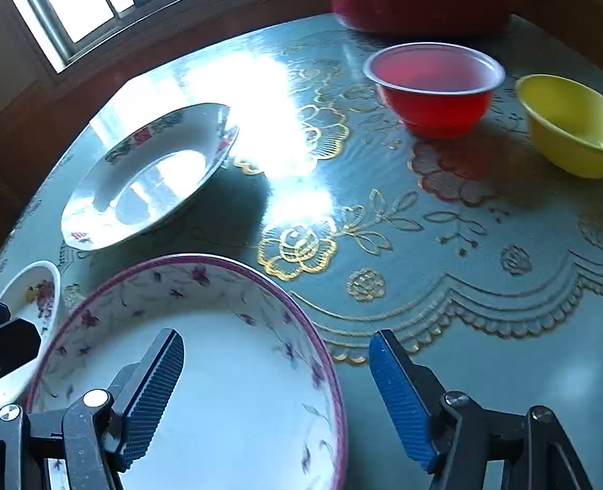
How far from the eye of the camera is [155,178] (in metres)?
0.30

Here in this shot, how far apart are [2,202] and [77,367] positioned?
2725mm

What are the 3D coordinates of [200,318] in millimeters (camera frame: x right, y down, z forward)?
(-59, 44, 181)

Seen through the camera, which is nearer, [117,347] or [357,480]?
[357,480]

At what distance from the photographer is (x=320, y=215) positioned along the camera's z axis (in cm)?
22.4

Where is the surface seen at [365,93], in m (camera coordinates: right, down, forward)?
(0.072, -0.164, 0.318)

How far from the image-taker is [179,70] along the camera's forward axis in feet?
1.96

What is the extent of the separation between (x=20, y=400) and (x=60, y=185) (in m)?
0.40

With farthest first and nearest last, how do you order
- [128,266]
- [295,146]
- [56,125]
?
[56,125]
[295,146]
[128,266]

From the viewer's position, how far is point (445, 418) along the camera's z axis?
0.227ft

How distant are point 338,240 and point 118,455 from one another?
0.17 meters

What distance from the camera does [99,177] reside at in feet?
0.98

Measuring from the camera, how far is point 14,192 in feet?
5.82

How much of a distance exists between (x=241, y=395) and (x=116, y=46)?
1.64 meters

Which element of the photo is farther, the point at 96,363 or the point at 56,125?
the point at 56,125

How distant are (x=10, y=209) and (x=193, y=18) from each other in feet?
7.00

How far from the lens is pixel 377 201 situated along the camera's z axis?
0.718ft

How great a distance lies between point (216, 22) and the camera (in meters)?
1.10

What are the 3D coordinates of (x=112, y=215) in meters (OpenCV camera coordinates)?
(-0.186, -0.030, 0.278)

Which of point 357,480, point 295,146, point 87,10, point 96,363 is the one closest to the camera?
point 357,480

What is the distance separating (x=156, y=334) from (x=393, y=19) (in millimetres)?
496

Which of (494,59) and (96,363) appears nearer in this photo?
(96,363)

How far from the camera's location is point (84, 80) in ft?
4.06
